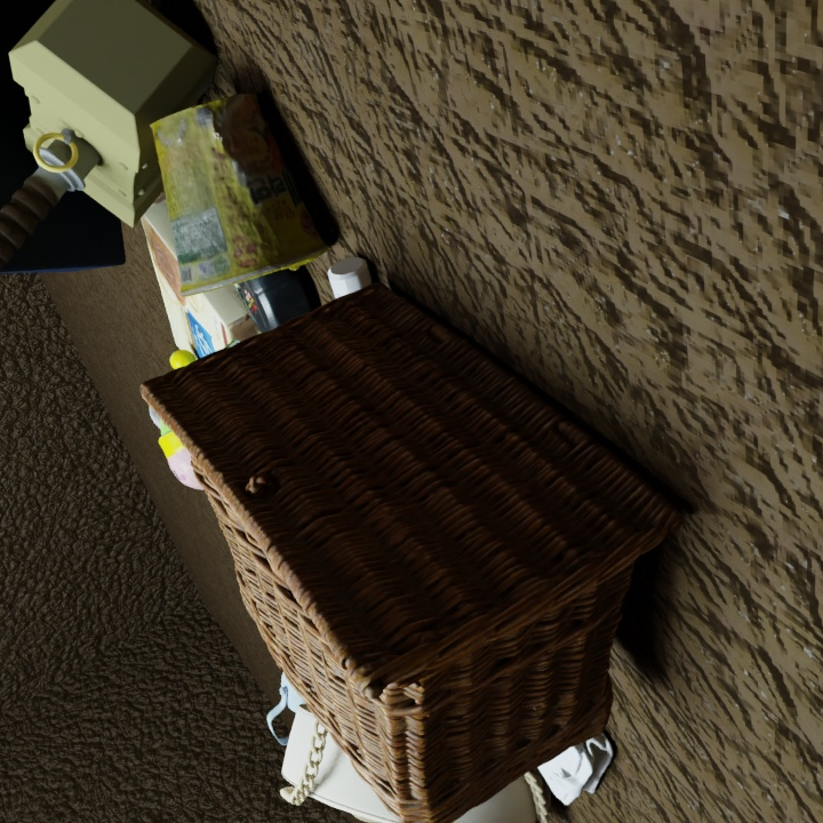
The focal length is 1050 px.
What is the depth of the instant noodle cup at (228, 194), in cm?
66.0
